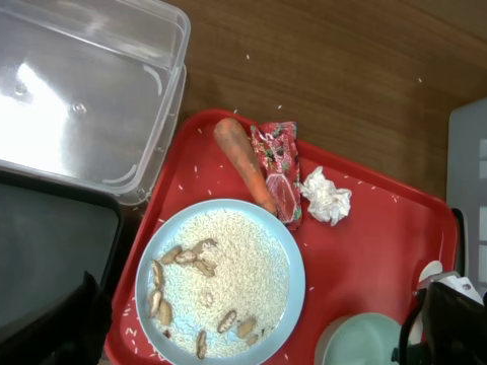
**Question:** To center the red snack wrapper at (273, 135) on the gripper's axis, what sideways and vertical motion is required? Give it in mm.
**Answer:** 8 mm to the right / 51 mm down.

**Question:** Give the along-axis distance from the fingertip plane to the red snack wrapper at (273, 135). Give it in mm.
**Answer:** 314 mm.

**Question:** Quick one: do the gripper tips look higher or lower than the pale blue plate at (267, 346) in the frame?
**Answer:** Higher.

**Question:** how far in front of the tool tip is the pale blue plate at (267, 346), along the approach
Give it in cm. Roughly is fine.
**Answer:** 18 cm.

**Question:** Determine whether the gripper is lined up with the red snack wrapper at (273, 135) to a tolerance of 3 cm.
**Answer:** No.

